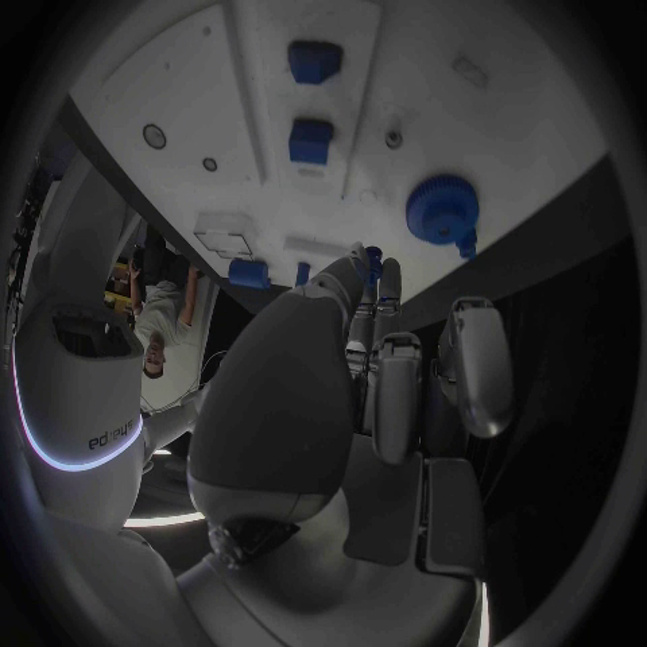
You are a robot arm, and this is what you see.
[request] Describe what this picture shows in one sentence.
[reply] A wrist camera view shows a robot hand reaching toward a white surface with several blue parts on it, including a gear, while a person and a white robot with a glowing light strip appear at the left.
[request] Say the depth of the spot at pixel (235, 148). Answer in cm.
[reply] 9.8 centimeters
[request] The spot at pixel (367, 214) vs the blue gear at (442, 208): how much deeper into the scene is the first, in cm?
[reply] 4.9 centimeters
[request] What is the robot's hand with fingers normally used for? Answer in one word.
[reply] Grasping
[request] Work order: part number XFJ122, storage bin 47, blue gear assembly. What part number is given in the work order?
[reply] Part number XFJ122
